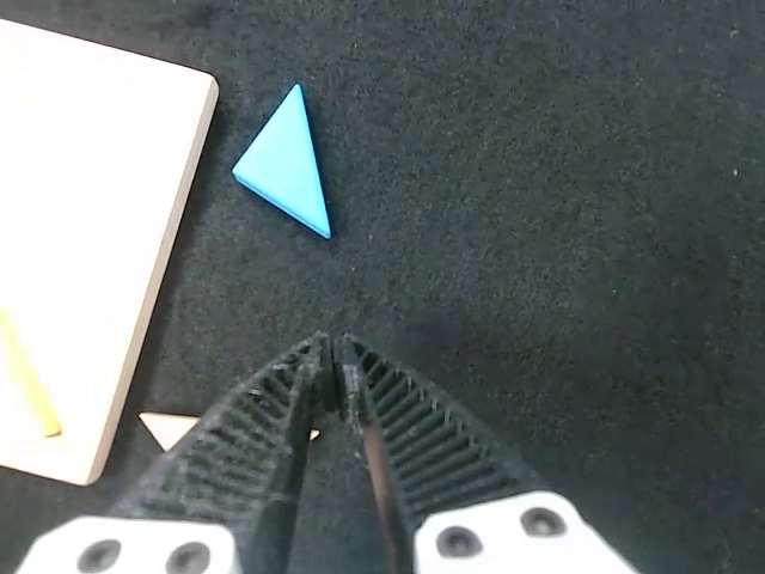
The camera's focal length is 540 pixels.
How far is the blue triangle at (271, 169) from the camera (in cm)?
15.6
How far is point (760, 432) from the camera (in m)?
0.16
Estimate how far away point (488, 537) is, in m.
0.07
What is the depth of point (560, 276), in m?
0.17
